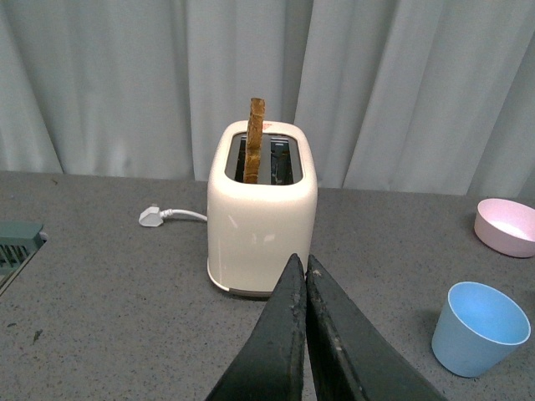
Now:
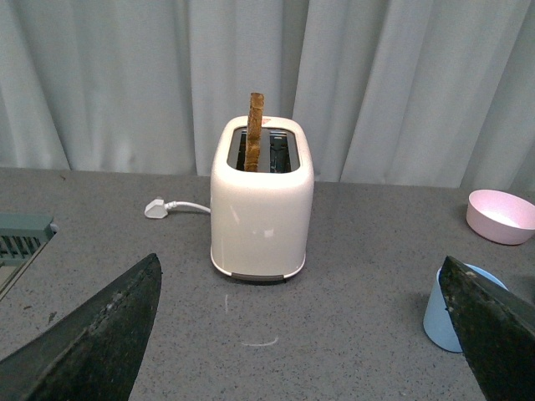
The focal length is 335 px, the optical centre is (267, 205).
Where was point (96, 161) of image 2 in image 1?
[90, 165]
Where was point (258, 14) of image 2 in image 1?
[260, 13]
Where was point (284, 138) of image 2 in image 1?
[286, 144]
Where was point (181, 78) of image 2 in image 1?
[179, 79]
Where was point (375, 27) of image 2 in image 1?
[382, 28]
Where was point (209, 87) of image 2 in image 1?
[207, 89]
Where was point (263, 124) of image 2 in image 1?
[264, 130]
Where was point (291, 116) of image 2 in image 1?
[293, 120]
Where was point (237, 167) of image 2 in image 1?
[236, 176]
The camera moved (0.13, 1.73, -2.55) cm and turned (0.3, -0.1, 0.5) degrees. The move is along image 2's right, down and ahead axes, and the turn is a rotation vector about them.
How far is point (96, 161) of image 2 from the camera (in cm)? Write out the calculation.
In image 1: (90, 165)
Lens distortion: small
Without the rotation = (90, 165) rotated by (-0.3, 0.1, -0.5) degrees = (91, 168)
Shift in y = 168 - 161 = 7 px, too small to triangulate
Estimated depth ≈ 71.5 cm
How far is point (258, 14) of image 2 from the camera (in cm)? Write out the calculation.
In image 1: (260, 13)
Lens distortion: small
Without the rotation = (260, 13) rotated by (-0.3, 0.1, -0.5) degrees = (259, 15)
Shift in x = 259 - 258 = 1 px, too small to triangulate
Estimated depth ≈ 54.4 cm
